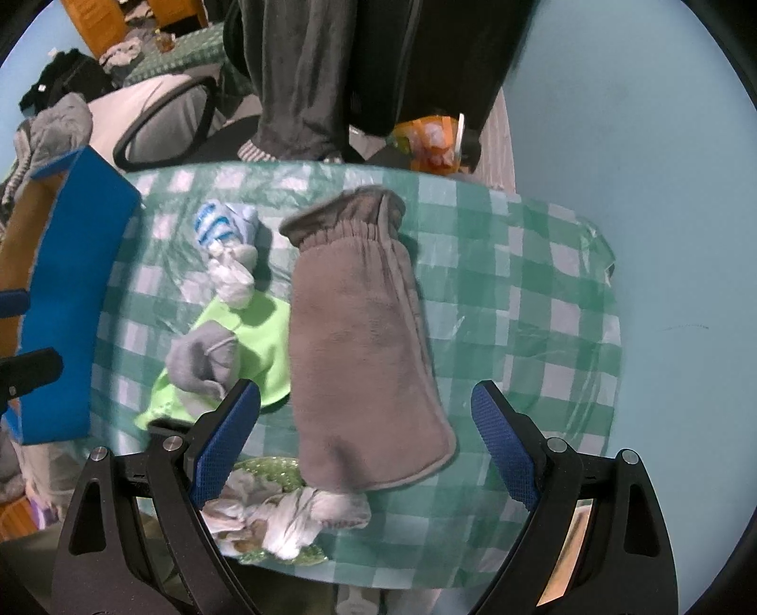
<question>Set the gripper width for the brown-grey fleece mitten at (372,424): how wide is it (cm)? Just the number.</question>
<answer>9.2</answer>
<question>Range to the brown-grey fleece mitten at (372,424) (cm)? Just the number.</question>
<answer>17.1</answer>
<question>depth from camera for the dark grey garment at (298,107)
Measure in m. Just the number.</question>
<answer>0.456</answer>
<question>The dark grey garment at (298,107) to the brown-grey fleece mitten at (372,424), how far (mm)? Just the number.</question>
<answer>553</answer>
